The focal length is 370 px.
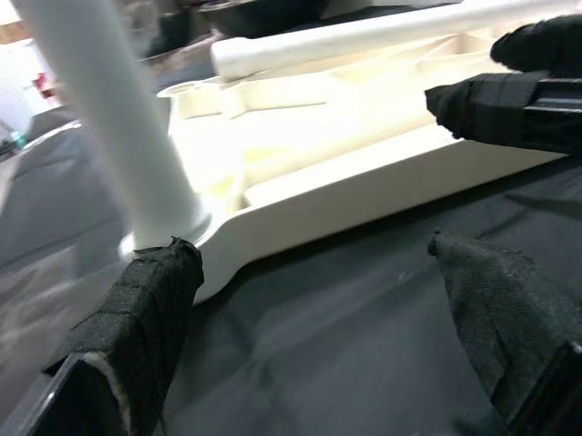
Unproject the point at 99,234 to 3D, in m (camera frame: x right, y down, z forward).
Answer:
(-0.146, 0.011, 0.285)

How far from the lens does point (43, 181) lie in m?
0.401

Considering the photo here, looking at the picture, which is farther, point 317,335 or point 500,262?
point 317,335

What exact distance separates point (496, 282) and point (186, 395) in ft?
0.441

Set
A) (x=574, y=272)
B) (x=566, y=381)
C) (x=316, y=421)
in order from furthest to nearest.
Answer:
(x=574, y=272) > (x=316, y=421) > (x=566, y=381)

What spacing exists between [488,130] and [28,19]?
0.171 meters

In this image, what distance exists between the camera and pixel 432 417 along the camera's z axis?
0.129 m

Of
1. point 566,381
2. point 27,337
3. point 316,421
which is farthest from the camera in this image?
point 27,337

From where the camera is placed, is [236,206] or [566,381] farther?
[236,206]

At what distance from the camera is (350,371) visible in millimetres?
150

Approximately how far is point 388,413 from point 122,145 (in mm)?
149

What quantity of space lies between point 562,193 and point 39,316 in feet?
1.032

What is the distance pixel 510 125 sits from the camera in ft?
0.426

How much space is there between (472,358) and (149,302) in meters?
0.070

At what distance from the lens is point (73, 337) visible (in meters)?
0.062

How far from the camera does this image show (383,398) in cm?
13.8

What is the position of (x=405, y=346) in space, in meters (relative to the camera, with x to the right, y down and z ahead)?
(0.048, 0.052, 0.154)

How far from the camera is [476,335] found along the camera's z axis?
80 mm

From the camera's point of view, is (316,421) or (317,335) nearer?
(316,421)

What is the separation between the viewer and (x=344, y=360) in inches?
6.11

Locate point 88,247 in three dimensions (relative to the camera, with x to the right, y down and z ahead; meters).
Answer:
(-0.148, 0.020, 0.273)

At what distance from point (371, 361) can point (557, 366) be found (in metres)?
0.100

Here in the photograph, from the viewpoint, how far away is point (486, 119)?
0.445ft
